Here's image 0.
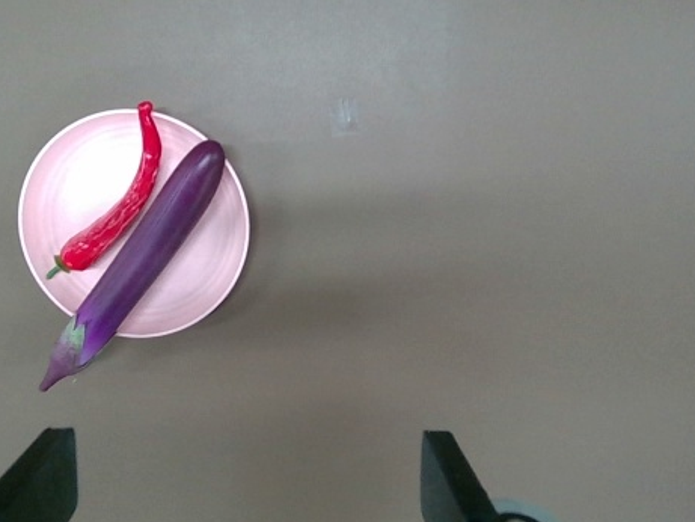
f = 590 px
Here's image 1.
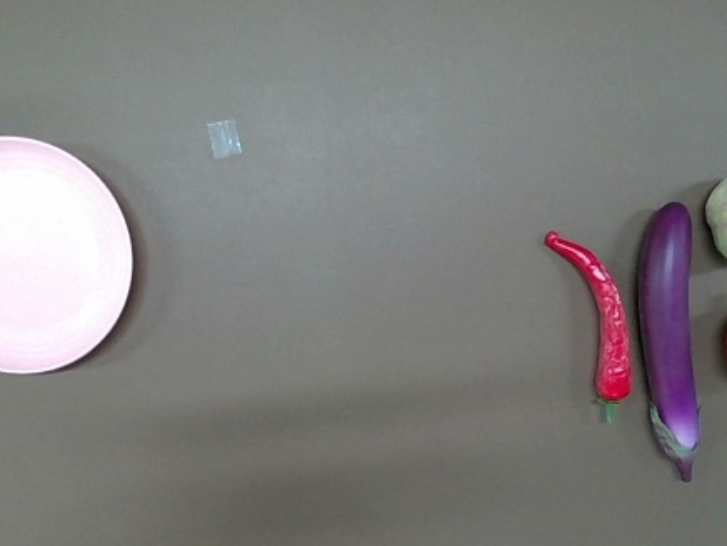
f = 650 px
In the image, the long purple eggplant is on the right.
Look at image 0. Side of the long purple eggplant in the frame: left.
